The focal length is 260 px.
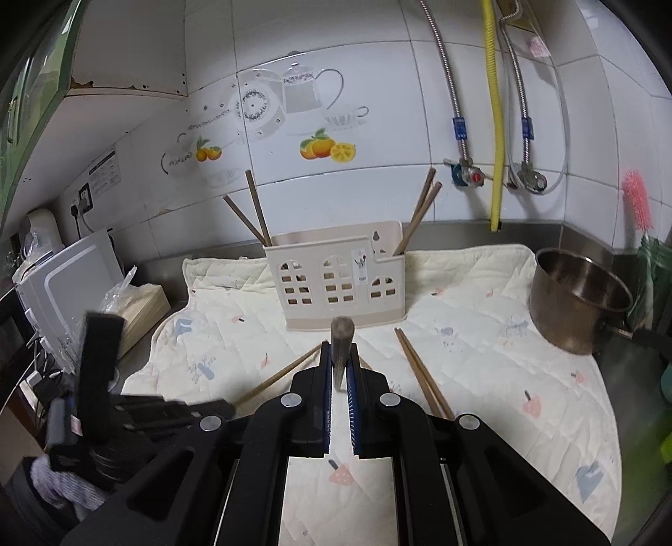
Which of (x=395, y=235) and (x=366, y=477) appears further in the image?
(x=395, y=235)

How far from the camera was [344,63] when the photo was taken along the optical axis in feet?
1.078

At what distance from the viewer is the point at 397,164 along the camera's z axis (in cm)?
41.2

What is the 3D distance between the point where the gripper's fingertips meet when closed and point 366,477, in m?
0.150

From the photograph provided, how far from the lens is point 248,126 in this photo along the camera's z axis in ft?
1.319

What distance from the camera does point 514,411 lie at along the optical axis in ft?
0.665

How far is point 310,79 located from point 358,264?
0.348 meters

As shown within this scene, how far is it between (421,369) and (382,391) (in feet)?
0.760

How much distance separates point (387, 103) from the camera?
35.9cm

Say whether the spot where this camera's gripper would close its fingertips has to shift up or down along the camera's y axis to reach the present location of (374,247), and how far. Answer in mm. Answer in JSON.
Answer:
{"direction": "up", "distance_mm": 95}

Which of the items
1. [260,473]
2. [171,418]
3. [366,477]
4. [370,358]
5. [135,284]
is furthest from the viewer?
[135,284]

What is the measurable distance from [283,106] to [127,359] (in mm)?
581

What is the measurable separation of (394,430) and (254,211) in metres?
0.495

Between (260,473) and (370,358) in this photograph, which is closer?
(260,473)

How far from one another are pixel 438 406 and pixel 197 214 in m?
0.570

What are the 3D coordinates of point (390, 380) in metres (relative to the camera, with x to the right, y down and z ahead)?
(0.066, 0.112, 0.287)

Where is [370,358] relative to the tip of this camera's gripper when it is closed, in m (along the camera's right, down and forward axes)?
(0.045, 0.059, 0.197)

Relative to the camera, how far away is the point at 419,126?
0.371 meters

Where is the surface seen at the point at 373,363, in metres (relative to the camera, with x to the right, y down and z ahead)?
(0.049, 0.100, 0.317)

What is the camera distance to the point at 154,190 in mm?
479

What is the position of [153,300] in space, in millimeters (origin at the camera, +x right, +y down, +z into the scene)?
(-428, 34, 502)

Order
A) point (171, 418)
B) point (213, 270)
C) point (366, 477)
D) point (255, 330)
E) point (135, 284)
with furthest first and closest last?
point (135, 284) → point (213, 270) → point (255, 330) → point (366, 477) → point (171, 418)

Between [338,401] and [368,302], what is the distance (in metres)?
0.153

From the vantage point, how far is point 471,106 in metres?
0.332

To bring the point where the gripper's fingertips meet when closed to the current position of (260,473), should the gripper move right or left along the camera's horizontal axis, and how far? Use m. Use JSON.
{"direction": "left", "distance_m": 0.018}

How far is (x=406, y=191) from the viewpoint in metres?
0.433
